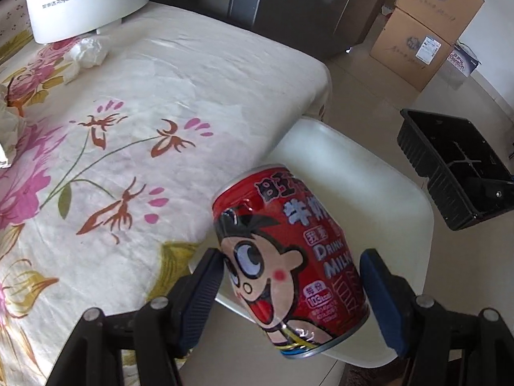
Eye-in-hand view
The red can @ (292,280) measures 5.6 cm across.
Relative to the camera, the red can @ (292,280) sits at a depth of 9.3 cm.
